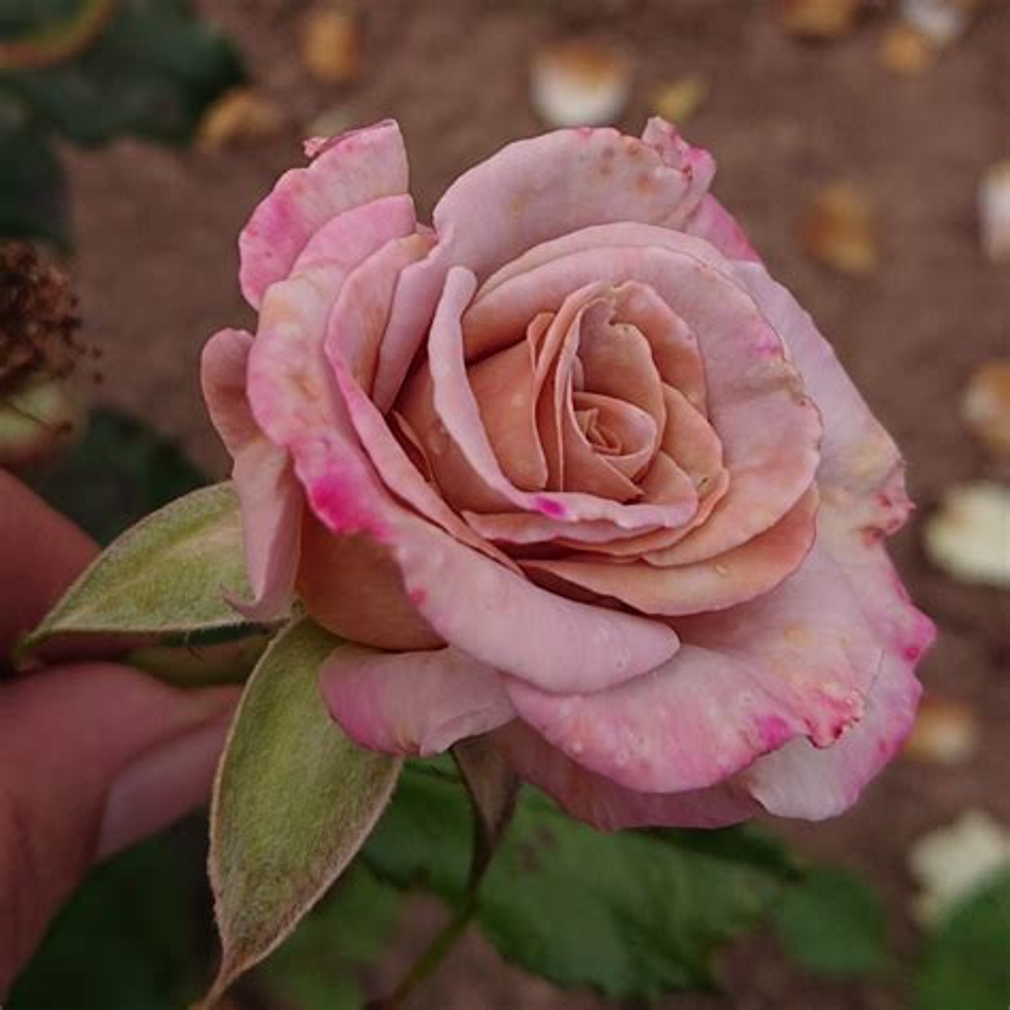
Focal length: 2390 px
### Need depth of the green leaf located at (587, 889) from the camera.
It's 34.6 centimetres away.

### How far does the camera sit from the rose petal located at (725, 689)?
The camera is 22.5 centimetres from the rose petal located at (725, 689).

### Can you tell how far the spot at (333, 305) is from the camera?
Somewhere near 22.4 centimetres.

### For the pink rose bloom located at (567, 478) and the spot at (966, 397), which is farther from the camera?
The spot at (966, 397).

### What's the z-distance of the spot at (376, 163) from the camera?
Roughly 23.4 centimetres.

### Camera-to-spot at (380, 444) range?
Roughly 22.1 centimetres from the viewpoint.

